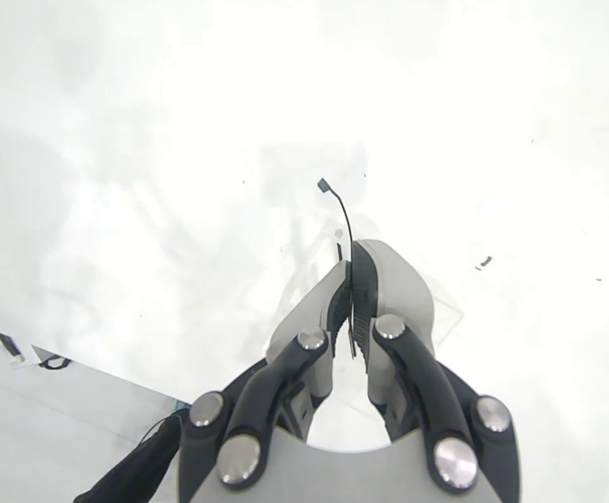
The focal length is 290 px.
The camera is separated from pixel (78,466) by 1.353 m.
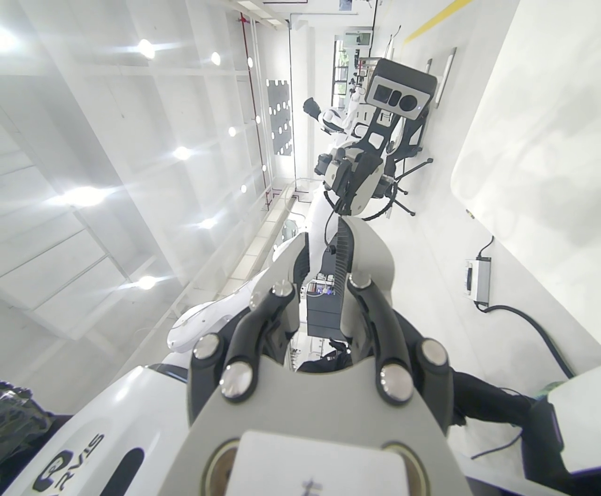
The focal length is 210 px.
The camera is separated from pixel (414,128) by 2.549 m.
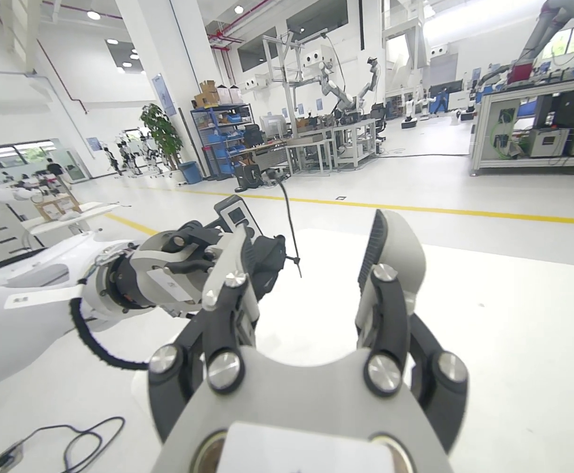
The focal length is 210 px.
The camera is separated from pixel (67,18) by 4.798 m.
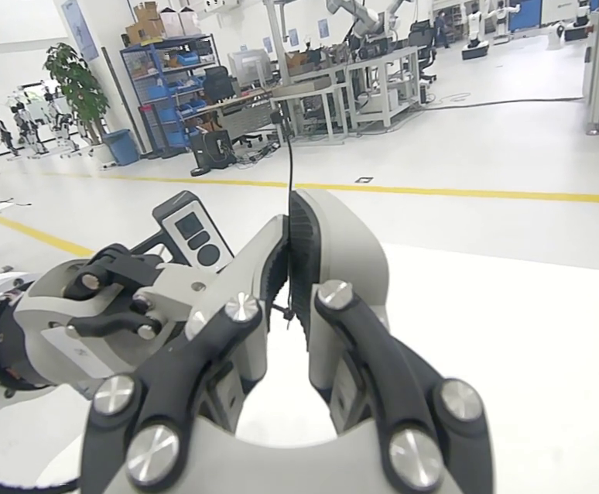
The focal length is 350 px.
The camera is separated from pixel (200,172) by 3.983 m.
